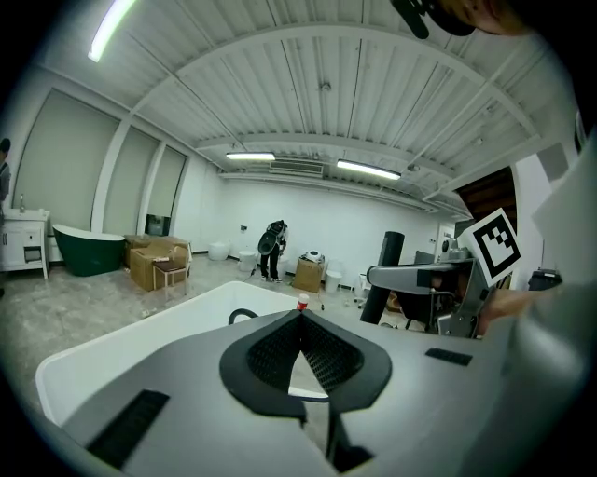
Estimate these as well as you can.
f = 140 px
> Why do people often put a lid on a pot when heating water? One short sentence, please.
A lid traps heat and steam, so the water boils faster.
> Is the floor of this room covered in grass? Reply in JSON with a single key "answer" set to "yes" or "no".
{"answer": "no"}
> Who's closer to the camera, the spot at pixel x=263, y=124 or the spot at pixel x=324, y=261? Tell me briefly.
Should be the spot at pixel x=263, y=124.
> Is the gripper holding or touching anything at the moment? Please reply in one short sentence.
The gripper doesn't appear to be holding anything.
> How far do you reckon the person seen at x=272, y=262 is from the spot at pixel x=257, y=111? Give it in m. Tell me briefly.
About 2.84 meters, straight-line.
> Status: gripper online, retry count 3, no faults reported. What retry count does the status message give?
3 retries
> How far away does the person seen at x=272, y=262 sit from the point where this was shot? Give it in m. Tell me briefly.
Somewhere near 2.99 meters.
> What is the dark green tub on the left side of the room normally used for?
Taking a bath
